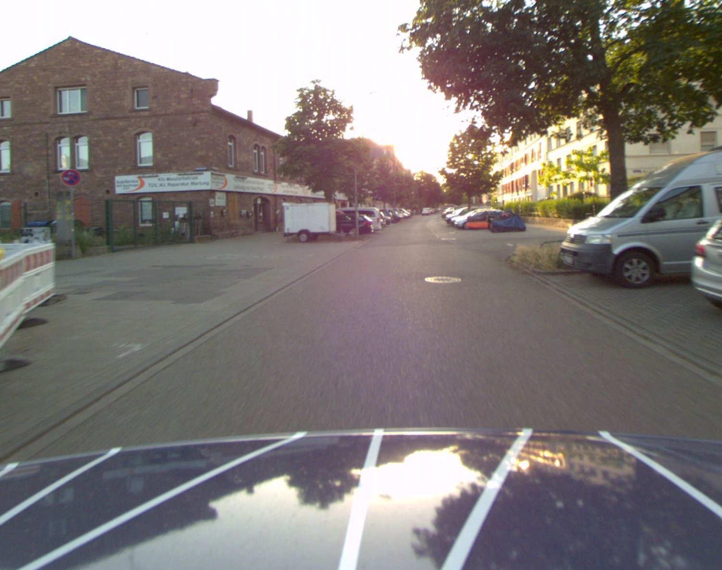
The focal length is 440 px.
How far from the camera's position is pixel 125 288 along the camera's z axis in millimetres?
10973

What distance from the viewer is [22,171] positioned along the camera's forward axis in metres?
26.8

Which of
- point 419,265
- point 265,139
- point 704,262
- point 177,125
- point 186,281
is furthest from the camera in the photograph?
point 265,139

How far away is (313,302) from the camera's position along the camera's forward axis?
851 cm

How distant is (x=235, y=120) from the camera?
88.2ft

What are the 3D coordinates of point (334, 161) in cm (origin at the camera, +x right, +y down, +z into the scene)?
(-154, -700, 2410)

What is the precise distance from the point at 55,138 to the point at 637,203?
3061 cm

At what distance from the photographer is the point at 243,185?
2824 cm

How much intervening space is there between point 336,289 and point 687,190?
22.9 feet

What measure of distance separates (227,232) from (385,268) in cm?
1683

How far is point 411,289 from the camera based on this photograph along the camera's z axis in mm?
9310

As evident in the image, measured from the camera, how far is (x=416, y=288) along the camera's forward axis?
9.39 meters

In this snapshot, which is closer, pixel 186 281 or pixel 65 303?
pixel 65 303

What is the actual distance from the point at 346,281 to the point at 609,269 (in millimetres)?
5686

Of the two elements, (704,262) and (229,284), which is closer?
(704,262)

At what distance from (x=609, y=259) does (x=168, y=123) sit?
2455cm

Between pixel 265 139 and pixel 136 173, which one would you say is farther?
pixel 265 139

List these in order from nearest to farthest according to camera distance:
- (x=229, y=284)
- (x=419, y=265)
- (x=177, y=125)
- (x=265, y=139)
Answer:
1. (x=229, y=284)
2. (x=419, y=265)
3. (x=177, y=125)
4. (x=265, y=139)

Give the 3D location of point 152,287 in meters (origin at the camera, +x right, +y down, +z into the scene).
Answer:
(-4.93, 0.01, 10.80)

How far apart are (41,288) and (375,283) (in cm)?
637

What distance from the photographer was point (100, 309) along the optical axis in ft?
28.3

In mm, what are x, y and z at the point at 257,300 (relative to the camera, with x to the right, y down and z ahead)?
(-2044, 262, 8975)

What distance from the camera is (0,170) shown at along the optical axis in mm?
27556
